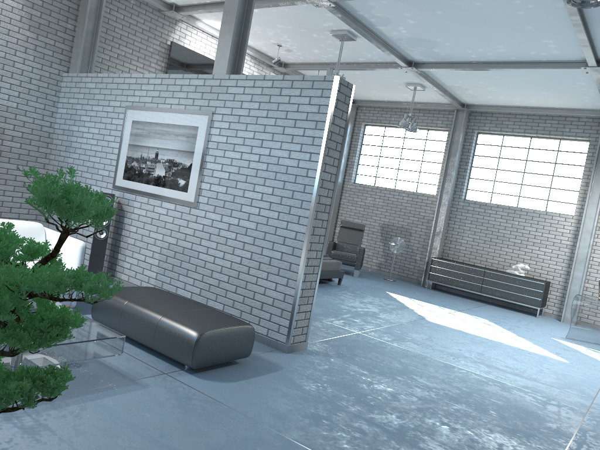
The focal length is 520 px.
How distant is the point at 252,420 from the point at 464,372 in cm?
270

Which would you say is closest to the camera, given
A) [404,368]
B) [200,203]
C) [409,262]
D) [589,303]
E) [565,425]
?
[565,425]

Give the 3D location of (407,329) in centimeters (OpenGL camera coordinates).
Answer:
(137, -133, -663)

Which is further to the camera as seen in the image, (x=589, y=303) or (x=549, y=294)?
(x=549, y=294)

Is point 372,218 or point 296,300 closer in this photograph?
point 296,300

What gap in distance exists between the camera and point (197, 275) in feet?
17.7

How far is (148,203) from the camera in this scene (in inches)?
233

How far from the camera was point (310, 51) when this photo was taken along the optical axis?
30.3 ft

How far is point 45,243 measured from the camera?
1.52 metres

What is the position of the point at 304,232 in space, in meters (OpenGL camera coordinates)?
(0.04, -0.07, -4.64)

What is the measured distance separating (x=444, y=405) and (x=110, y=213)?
3460mm

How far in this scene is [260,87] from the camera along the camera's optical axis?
16.6ft

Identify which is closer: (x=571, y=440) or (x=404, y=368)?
(x=571, y=440)

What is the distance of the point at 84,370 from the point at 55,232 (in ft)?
6.25

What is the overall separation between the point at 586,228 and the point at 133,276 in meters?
8.09

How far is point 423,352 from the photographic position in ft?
18.3

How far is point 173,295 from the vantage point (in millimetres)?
4598

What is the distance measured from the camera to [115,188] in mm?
6261

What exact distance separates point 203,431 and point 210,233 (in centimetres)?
265

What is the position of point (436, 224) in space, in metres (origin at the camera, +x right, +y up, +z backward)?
(2.97, 0.01, -11.27)

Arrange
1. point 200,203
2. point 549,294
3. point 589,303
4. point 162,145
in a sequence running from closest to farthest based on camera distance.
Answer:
point 200,203 → point 162,145 → point 589,303 → point 549,294

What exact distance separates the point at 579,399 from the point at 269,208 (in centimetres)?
342

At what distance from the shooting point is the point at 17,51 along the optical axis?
663 centimetres
